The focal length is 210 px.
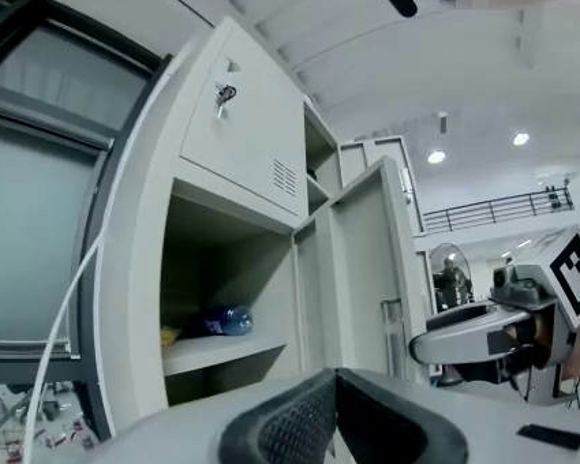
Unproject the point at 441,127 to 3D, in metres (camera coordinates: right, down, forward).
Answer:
(3.372, -2.634, 3.883)

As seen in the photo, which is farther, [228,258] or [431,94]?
[431,94]

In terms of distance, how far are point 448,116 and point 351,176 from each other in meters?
5.249

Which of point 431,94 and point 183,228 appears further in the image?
point 431,94

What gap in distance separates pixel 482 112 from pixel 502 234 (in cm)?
345.8

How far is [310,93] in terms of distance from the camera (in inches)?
63.75

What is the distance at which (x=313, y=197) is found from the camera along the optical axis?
28.61 inches

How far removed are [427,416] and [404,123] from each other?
5.608 m

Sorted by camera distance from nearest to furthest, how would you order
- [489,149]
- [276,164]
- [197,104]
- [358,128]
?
[197,104], [276,164], [358,128], [489,149]

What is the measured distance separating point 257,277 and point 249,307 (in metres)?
0.075

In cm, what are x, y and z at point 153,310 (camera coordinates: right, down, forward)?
(-13.6, 7.0, 18.1)

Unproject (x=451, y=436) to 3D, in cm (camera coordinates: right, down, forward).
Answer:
(4.2, 5.5, 2.8)

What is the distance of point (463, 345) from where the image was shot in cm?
10.9

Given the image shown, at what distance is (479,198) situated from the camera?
4723 millimetres

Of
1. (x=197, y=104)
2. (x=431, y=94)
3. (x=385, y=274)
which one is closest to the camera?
(x=385, y=274)

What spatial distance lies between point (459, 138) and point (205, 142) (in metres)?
6.546

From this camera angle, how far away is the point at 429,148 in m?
4.827

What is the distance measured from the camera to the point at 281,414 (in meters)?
0.057

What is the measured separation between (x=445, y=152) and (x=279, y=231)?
6.666m

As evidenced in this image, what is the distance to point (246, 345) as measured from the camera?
30.8 centimetres

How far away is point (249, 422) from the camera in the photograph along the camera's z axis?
0.052 m

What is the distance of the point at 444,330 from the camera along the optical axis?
12.7 centimetres

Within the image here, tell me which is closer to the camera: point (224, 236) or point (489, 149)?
point (224, 236)
